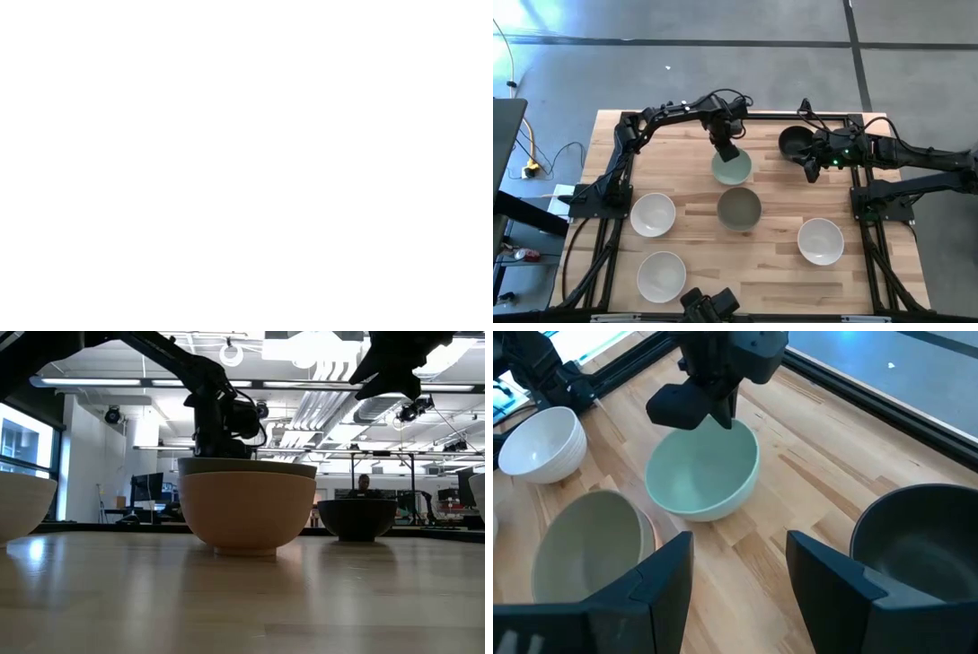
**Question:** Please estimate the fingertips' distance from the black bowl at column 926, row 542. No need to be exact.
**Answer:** 279 mm

